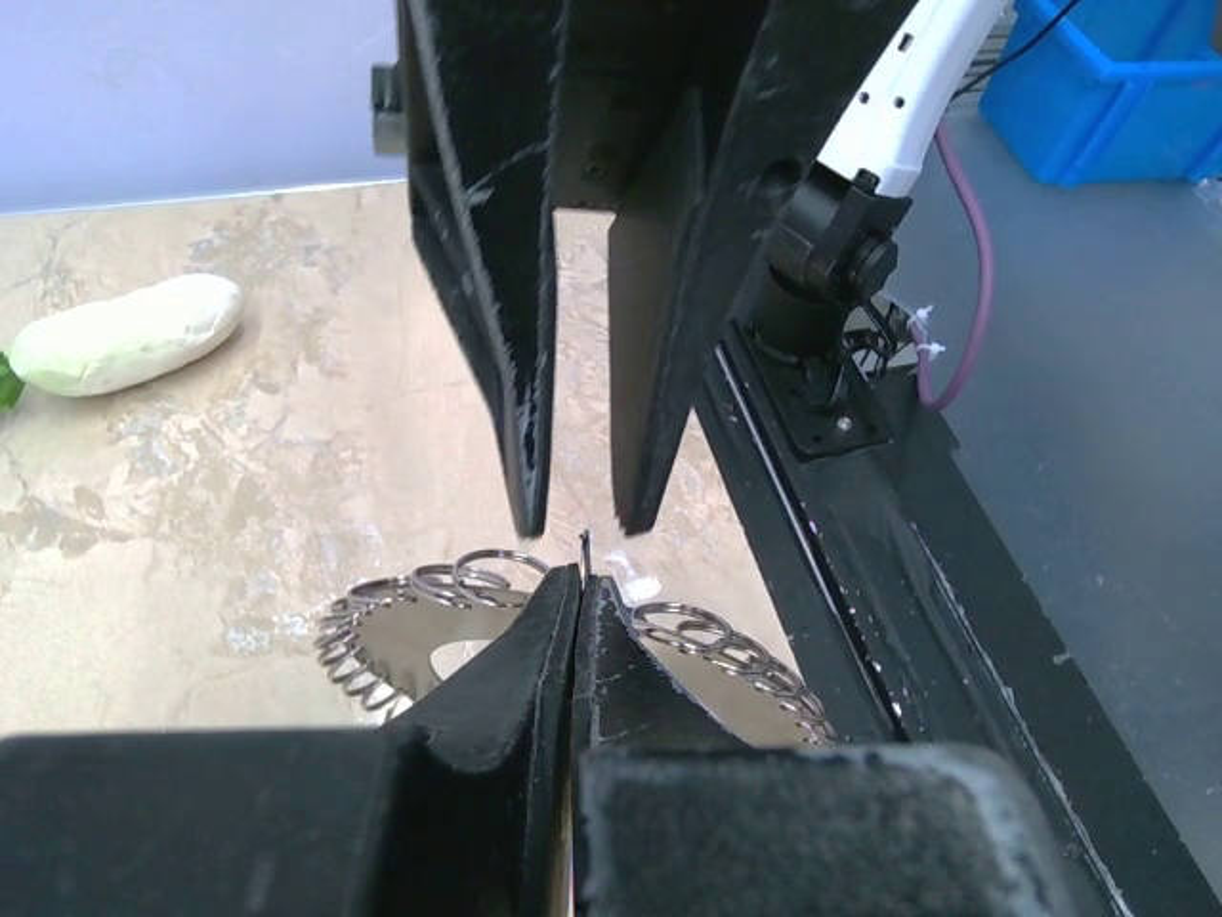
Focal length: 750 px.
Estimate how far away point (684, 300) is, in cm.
13.3
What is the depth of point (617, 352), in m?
0.17
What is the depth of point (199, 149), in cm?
60.3
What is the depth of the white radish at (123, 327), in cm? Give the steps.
Physical size ≈ 5.2 cm
Edge pixels: (115, 298), (140, 382)
Size in the image = √((140 - 115)² + (382 - 298)²) = 88 px
Distance = focal length × physical size / size in the image = 750 × 5.2 / 88 = 44.3 cm
